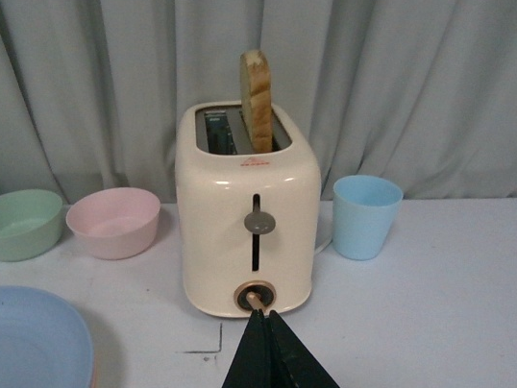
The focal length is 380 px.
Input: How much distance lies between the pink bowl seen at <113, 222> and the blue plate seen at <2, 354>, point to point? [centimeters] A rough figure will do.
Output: 23 cm.
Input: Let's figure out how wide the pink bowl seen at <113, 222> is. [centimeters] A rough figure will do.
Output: 11 cm.
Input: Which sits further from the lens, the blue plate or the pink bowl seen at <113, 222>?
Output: The pink bowl.
